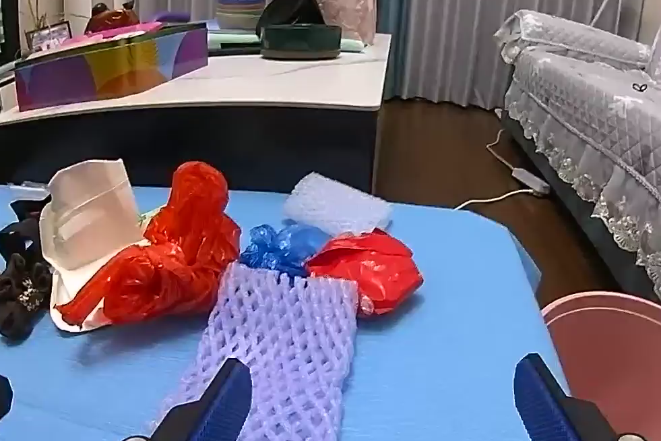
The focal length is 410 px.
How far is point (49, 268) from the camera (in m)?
0.252
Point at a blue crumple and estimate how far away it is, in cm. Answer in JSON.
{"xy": [283, 250], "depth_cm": 29.1}
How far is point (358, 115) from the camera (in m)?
0.379
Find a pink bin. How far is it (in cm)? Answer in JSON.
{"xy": [657, 377], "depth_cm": 36.9}
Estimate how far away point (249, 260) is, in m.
0.278
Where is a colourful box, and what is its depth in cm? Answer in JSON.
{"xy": [114, 64], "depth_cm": 37.3}
